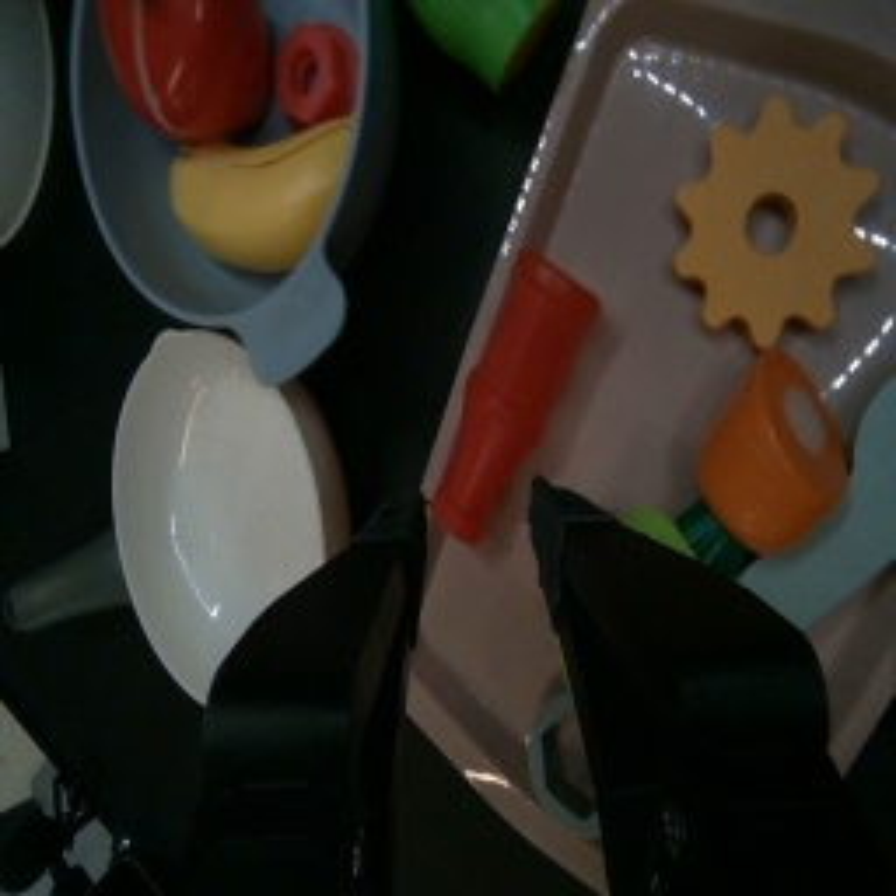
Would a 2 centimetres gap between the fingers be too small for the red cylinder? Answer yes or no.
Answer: Yes
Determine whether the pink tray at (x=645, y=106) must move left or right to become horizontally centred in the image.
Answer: Left
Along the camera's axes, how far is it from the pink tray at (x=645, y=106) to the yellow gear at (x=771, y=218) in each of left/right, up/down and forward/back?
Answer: Right by 3.9 centimetres, down by 3.3 centimetres, back by 1.1 centimetres
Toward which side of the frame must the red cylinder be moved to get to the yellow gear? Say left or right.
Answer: Right
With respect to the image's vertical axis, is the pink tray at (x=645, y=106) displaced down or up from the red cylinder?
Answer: Up
